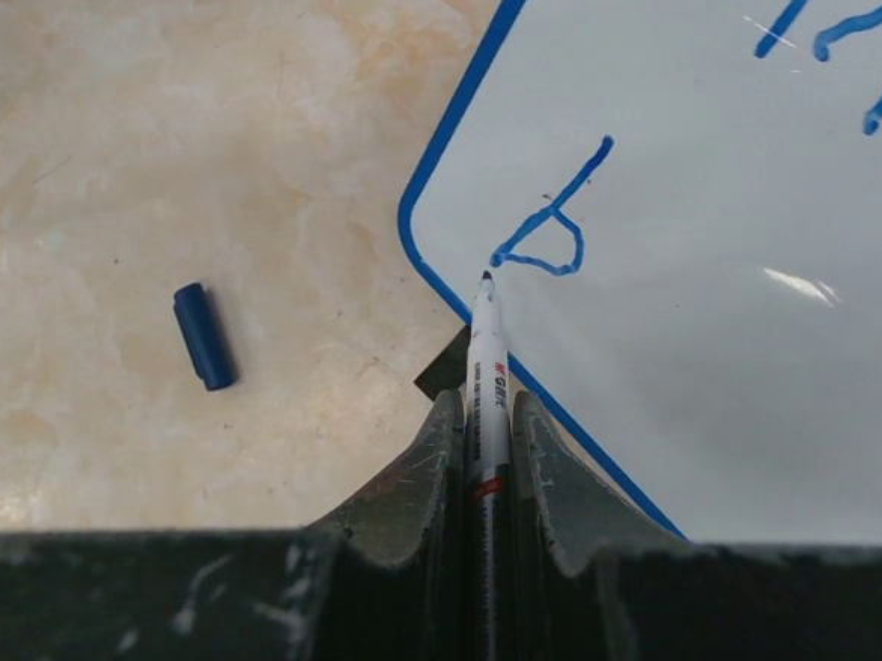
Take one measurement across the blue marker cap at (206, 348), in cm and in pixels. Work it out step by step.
Real span ≈ 4.1 cm
Edges: (186, 287), (219, 387)
Apparent span = √((219 − 186)² + (387 − 287)²) = 105 px
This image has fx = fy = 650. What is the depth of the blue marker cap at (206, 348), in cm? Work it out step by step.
Depth = focal length × real span / apparent span = 650 × 4.1 / 105 = 25.4 cm
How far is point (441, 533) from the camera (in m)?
0.071
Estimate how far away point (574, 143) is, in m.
0.179
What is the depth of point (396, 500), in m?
0.083
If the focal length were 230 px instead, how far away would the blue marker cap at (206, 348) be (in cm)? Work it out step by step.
Depth = focal length × real span / apparent span = 230 × 4.1 / 105 = 9.0 cm
